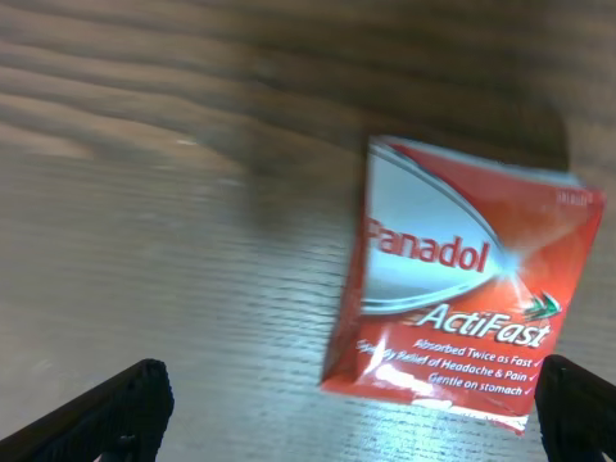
Q: lateral offset of the red Panadol ActiFast packet at (469,302) from the end effector's fingertips. (in millimeters) No need to be exact.
Answer: Just about 38 millimeters to the right.
Say the depth of the red Panadol ActiFast packet at (469,302). (in millimeters) No need to be exact.
Answer: That's 122 millimeters.
